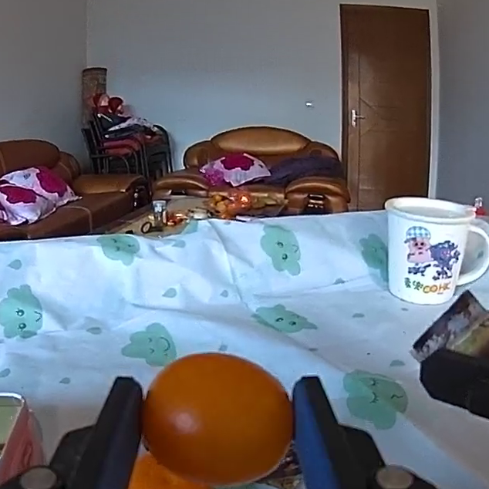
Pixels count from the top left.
Query: width of the orange seen at (219, 416), in cm?
Result: About 3.8cm.
Query: What's the depth to the orange seen at (219, 416), in cm?
Result: About 10.7cm.
